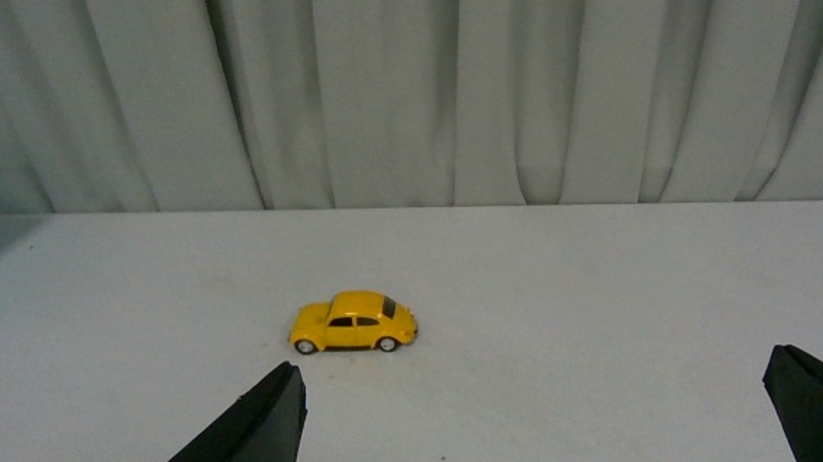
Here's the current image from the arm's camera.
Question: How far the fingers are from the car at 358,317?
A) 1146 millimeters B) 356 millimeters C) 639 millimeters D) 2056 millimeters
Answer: B) 356 millimeters

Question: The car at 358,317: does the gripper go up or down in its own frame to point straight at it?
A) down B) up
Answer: A) down

